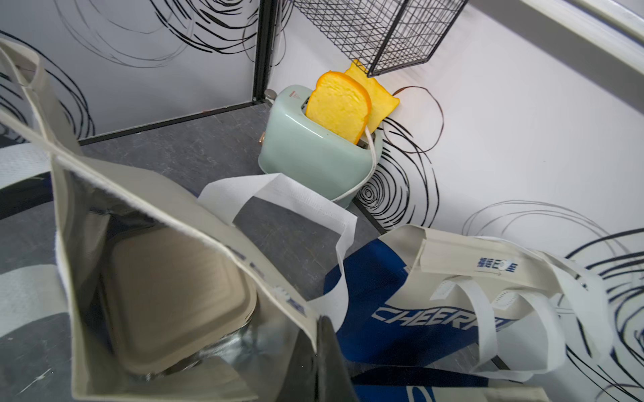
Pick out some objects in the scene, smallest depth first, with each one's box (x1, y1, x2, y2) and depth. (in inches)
1. blue beige shopping bag: [325, 225, 613, 381], 8.8 in
2. yellow bread slice: [306, 71, 371, 144], 14.7 in
3. yellow bread slice: [345, 60, 400, 133], 16.3 in
4. mint green toaster: [258, 85, 382, 208], 16.4 in

